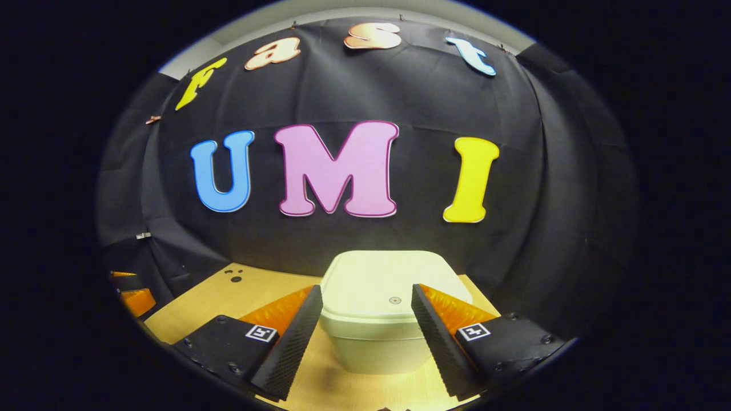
- depth at the point at (346, 150): 461 mm
- depth reading for the point at (412, 282): 234 mm
- the point at (304, 132) observed depth: 443 mm
